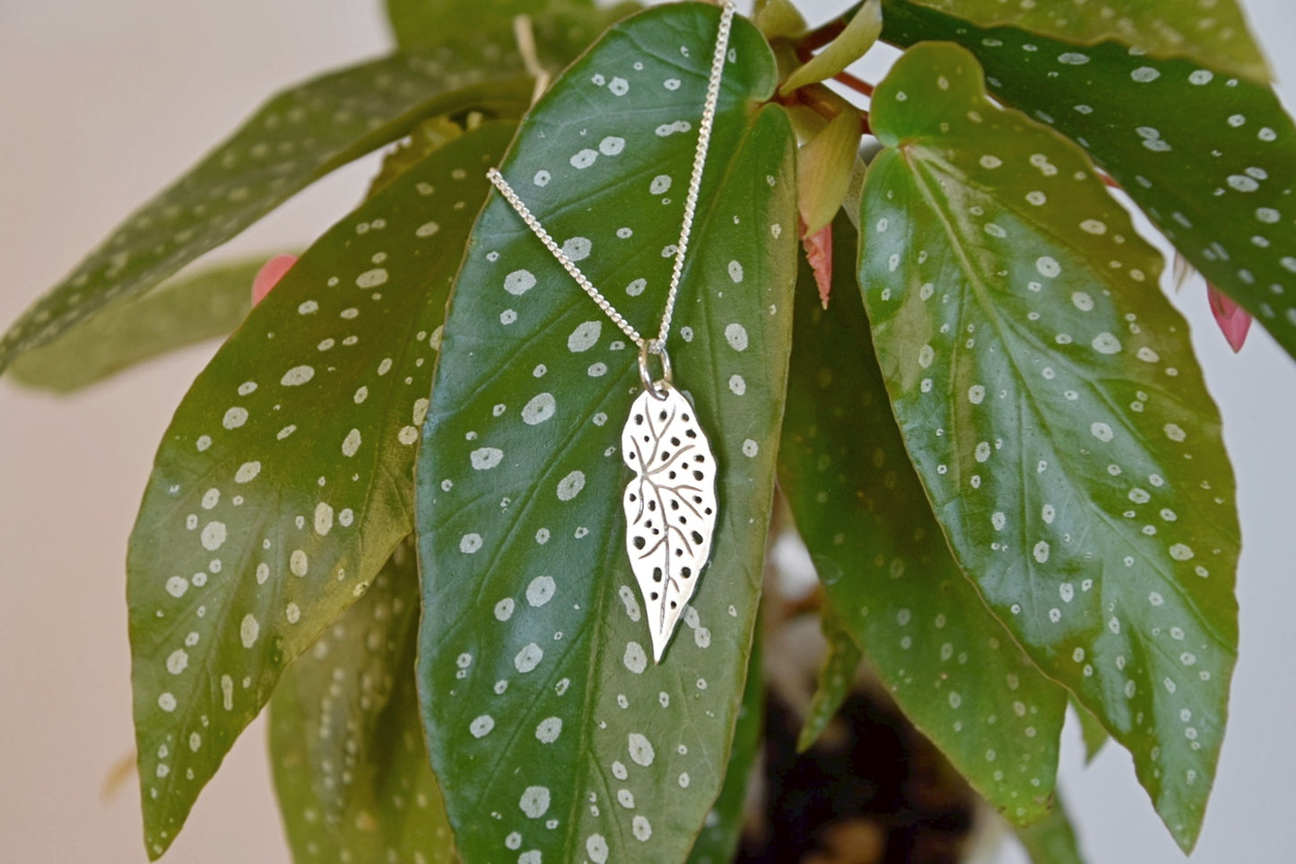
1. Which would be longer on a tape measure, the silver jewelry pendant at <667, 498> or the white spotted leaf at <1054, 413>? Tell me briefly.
The bigger one is the white spotted leaf.
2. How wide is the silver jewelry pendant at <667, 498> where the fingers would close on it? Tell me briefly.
Somewhere near 0.5 inches.
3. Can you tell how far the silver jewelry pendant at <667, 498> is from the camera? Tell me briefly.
7.4 inches, roughly.
